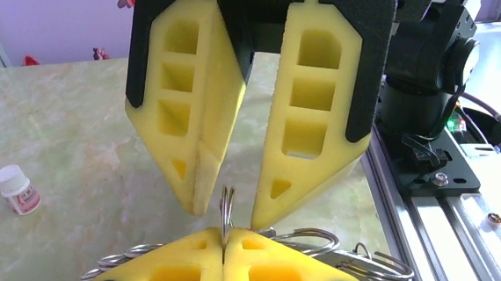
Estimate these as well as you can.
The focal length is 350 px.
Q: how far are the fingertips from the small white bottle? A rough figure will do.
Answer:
34 cm.
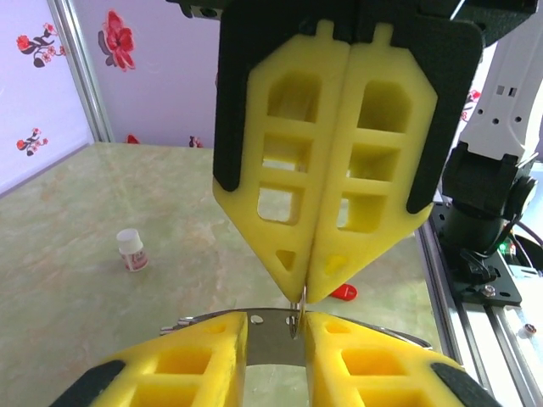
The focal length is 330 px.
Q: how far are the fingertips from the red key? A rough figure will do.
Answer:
31 cm.
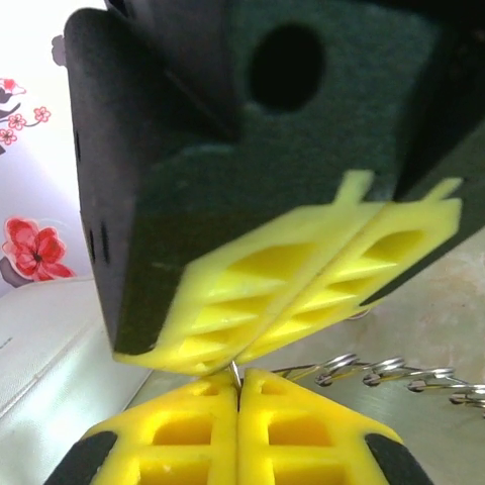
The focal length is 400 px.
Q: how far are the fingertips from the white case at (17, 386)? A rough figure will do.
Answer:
28 cm.
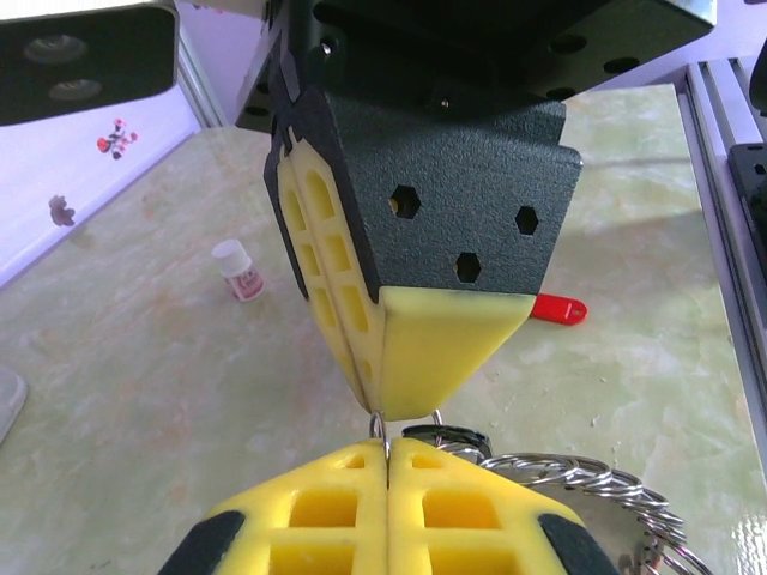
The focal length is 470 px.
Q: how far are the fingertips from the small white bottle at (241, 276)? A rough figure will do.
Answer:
33 cm.
